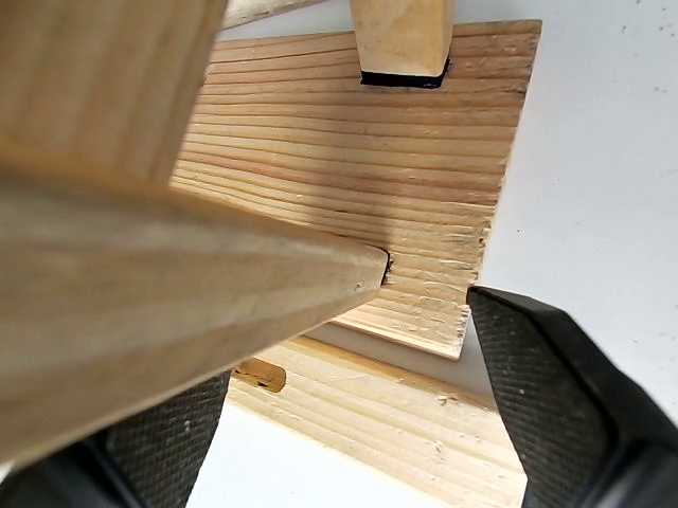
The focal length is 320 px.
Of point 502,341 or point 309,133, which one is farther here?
point 309,133

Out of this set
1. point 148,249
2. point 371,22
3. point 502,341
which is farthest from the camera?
point 371,22

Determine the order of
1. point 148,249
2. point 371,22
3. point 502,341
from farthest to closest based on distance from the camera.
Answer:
point 371,22
point 502,341
point 148,249

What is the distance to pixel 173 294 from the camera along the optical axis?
43 mm

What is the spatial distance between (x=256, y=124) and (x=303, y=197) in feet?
0.176

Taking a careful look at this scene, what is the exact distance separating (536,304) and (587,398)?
24 mm

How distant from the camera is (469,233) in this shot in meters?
0.121

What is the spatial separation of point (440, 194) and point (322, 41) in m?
0.105

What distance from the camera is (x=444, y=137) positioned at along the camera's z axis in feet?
0.426

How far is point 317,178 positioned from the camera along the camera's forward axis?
14.6cm

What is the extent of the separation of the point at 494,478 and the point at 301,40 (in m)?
0.215

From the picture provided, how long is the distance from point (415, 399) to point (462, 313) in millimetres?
39

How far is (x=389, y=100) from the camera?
142 mm

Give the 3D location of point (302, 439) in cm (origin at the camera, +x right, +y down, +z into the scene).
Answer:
(-2.1, 7.4, 14.5)

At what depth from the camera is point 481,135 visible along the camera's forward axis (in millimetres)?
125

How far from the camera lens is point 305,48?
0.543ft

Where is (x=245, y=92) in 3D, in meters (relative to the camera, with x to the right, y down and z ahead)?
(-0.056, -0.099, 0.174)

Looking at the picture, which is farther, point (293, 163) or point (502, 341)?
point (293, 163)

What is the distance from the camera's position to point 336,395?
0.136 meters

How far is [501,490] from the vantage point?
0.364 feet

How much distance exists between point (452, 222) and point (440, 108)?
5.0 centimetres

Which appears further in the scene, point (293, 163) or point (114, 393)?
point (293, 163)

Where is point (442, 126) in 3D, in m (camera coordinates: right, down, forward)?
(0.038, -0.061, 0.131)
